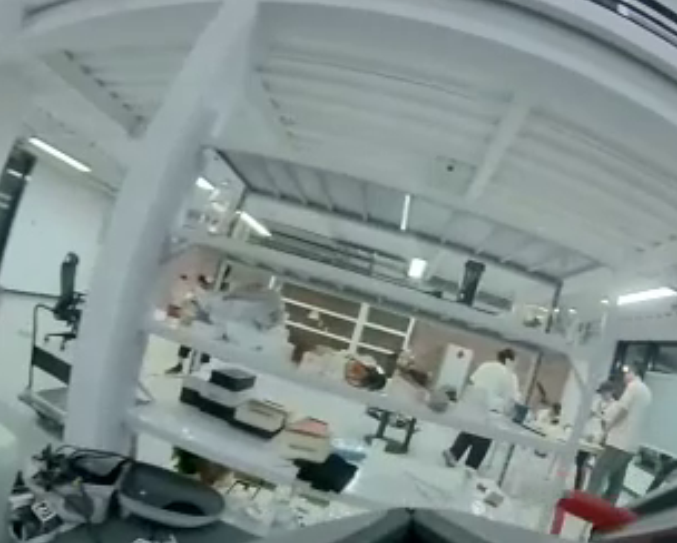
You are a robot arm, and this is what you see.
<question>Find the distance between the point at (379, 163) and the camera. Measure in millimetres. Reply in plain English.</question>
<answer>From the lens, the point at (379, 163) is about 3365 mm away.</answer>
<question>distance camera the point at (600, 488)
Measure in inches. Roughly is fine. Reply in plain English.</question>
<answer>In this image, the depth of the point at (600, 488) is roughly 102 in.</answer>
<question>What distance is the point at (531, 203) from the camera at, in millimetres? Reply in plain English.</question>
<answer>The point at (531, 203) sits 2906 mm from the camera.</answer>
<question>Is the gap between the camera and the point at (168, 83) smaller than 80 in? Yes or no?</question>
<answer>No</answer>
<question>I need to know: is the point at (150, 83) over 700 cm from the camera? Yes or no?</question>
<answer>No</answer>
